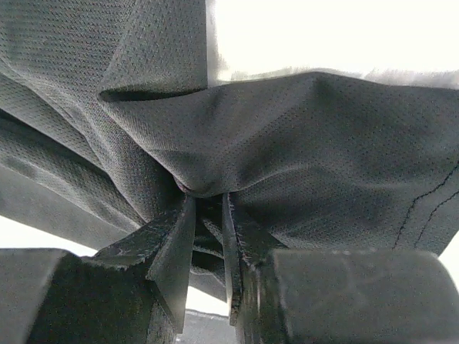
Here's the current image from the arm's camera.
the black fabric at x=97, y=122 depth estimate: 4.5 inches
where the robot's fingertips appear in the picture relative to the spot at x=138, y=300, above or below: Above
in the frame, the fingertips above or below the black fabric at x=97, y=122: Below
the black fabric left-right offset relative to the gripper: Left: 1.6 inches
